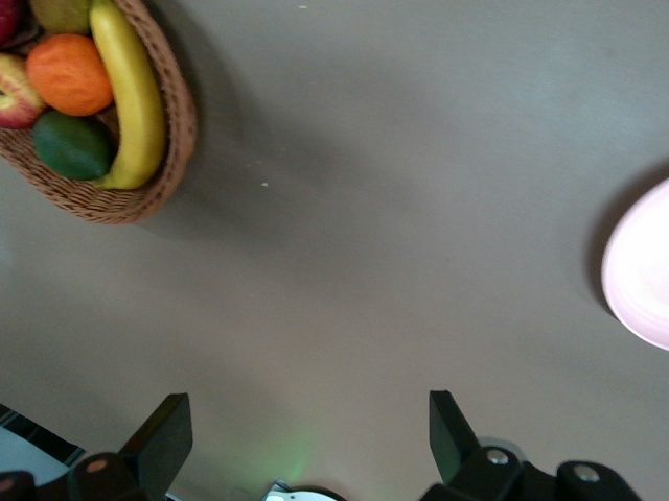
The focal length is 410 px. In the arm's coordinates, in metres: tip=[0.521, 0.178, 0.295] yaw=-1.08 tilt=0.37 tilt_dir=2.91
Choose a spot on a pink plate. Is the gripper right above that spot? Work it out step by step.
Pink plate: pixel (635, 263)
Going straight down, the gripper lands at: (393, 204)
Error right in the picture ~ 0.234 m
Error up in the picture ~ -0.041 m
Picture right, in the arm's axes = (cos(yaw), sin(yaw)) = (cos(-1.08), sin(-1.08)) = (0.471, -0.882)
Picture up, in the arm's axes = (-sin(yaw), cos(yaw)) = (0.882, 0.471)
Move = error right * picture right + error up * picture up = 0.234 * (0.471, -0.882) + (-0.041) * (0.882, 0.471) = (0.074, -0.226) m
Goal = tip + move = (0.521, 0.178) + (0.074, -0.226) = (0.595, -0.048) m
Length of the move = sqrt(0.074**2 + (-0.226)**2) = 0.238 m
Lined up (within 0.02 m)? 0.238 >= 0.02, so no
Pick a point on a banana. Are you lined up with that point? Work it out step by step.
Banana: pixel (121, 49)
Going straight down, the gripper lands at: (393, 204)
Error right in the picture ~ -0.258 m
Error up in the picture ~ 0.152 m
Picture right, in the arm's axes = (cos(yaw), sin(yaw)) = (cos(-1.08), sin(-1.08)) = (0.471, -0.882)
Picture up, in the arm's axes = (-sin(yaw), cos(yaw)) = (0.882, 0.471)
Move = error right * picture right + error up * picture up = -0.258 * (0.471, -0.882) + 0.152 * (0.882, 0.471) = (0.013, 0.299) m
Goal = tip + move = (0.521, 0.178) + (0.013, 0.299) = (0.534, 0.477) m
Length of the move = sqrt(0.013**2 + 0.299**2) = 0.299 m
Lined up (within 0.02 m)? 0.299 >= 0.02, so no
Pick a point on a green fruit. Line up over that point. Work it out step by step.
Green fruit: pixel (75, 145)
Going straight down, the gripper lands at: (393, 204)
Error right in the picture ~ -0.319 m
Error up in the picture ~ 0.064 m
Picture right, in the arm's axes = (cos(yaw), sin(yaw)) = (cos(-1.08), sin(-1.08)) = (0.471, -0.882)
Picture up, in the arm's axes = (-sin(yaw), cos(yaw)) = (0.882, 0.471)
Move = error right * picture right + error up * picture up = -0.319 * (0.471, -0.882) + 0.064 * (0.882, 0.471) = (-0.094, 0.312) m
Goal = tip + move = (0.521, 0.178) + (-0.094, 0.312) = (0.427, 0.490) m
Length of the move = sqrt((-0.094)**2 + 0.312**2) = 0.326 m
Lined up already (within 0.02 m)? 0.326 >= 0.02, so no
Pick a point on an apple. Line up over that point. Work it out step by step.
Apple: pixel (22, 104)
Going straight down, the gripper lands at: (393, 204)
Error right in the picture ~ -0.367 m
Error up in the picture ~ 0.103 m
Picture right, in the arm's axes = (cos(yaw), sin(yaw)) = (cos(-1.08), sin(-1.08)) = (0.471, -0.882)
Picture up, in the arm's axes = (-sin(yaw), cos(yaw)) = (0.882, 0.471)
Move = error right * picture right + error up * picture up = -0.367 * (0.471, -0.882) + 0.103 * (0.882, 0.471) = (-0.082, 0.372) m
Goal = tip + move = (0.521, 0.178) + (-0.082, 0.372) = (0.439, 0.550) m
Length of the move = sqrt((-0.082)**2 + 0.372**2) = 0.381 m
Lined up already (within 0.02 m)? 0.381 >= 0.02, so no
